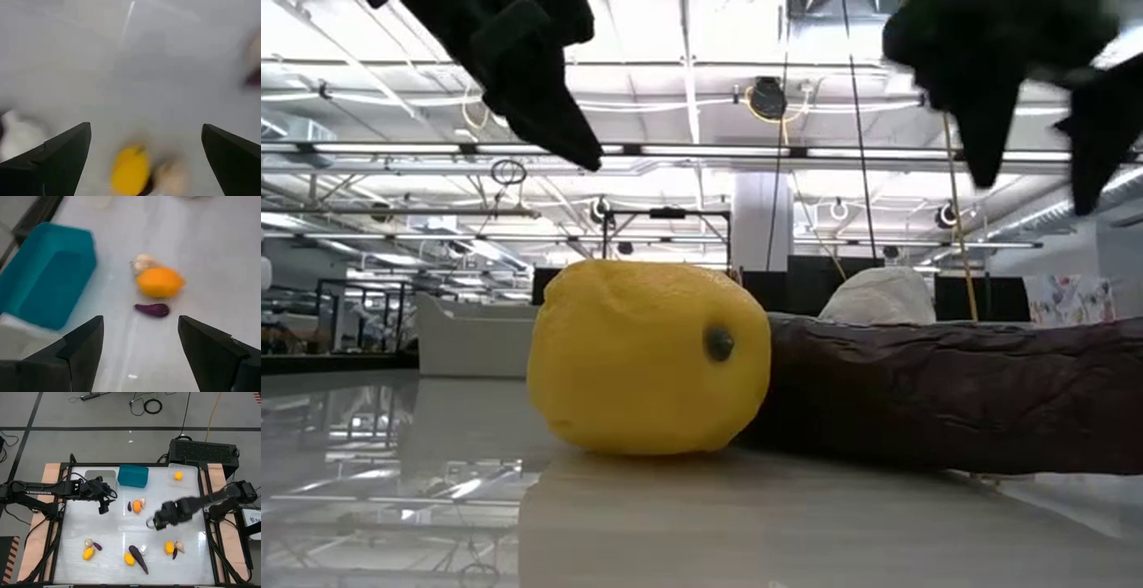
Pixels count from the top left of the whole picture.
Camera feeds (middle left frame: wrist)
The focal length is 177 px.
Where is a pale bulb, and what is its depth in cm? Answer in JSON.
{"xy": [142, 262], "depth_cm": 30.3}
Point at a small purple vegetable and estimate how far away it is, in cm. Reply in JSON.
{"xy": [152, 309], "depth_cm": 28.6}
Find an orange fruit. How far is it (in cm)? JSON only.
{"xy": [160, 282], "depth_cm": 27.3}
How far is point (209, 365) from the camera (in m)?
0.077
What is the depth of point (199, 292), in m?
0.300
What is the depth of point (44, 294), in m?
0.347
